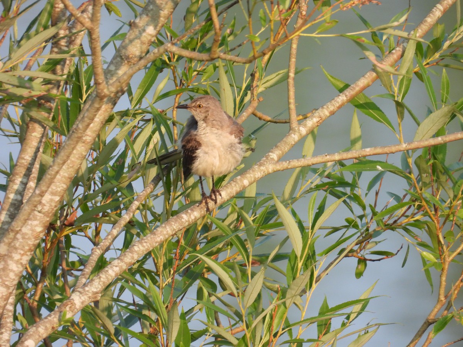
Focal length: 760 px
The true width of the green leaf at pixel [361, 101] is 17 mm.
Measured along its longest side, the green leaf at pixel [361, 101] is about 103 mm.
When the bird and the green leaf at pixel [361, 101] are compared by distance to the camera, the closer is the green leaf.
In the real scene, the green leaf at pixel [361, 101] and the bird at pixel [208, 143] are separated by 276 mm, point to point.
